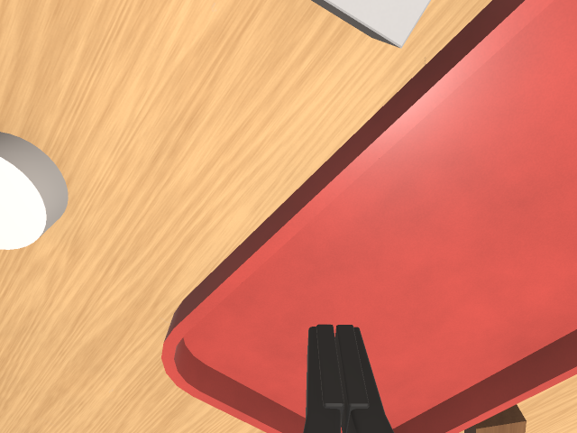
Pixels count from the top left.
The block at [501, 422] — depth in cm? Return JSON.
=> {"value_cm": 23.9}
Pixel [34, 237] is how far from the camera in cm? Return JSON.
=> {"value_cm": 16.2}
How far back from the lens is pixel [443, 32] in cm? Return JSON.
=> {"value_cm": 13.9}
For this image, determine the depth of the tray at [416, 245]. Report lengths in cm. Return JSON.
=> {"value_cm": 18.6}
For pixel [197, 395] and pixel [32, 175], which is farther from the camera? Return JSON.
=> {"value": "pixel [197, 395]"}
